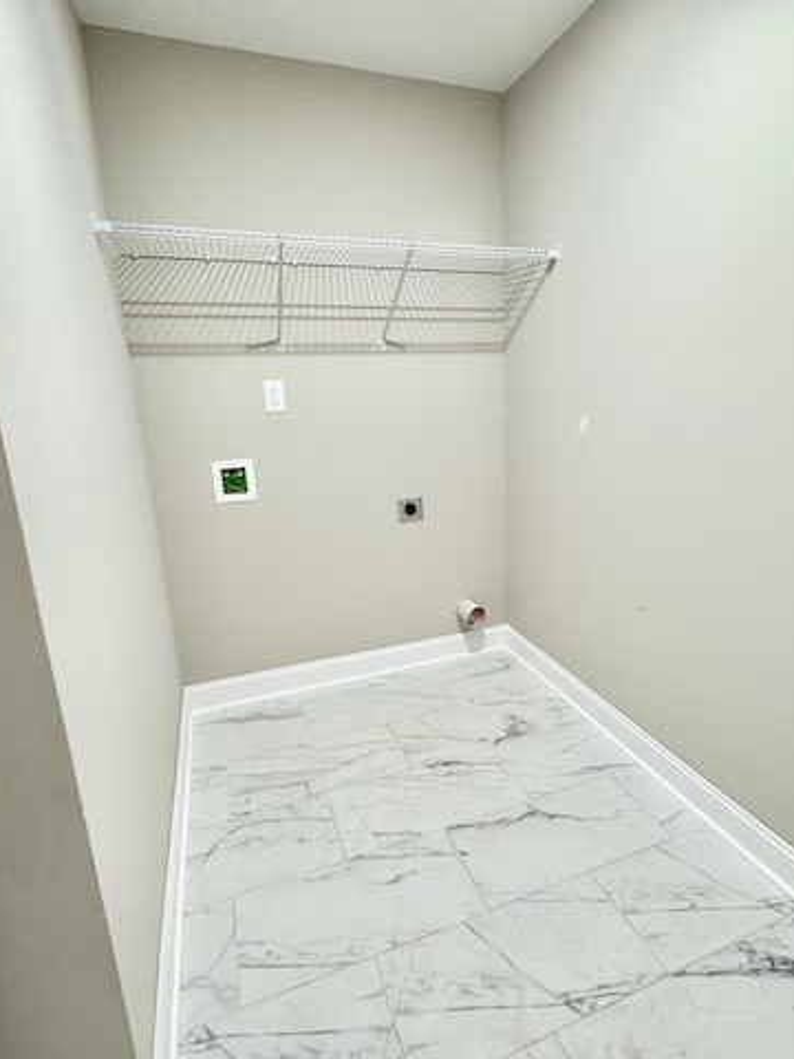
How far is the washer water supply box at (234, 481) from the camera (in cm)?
204.1
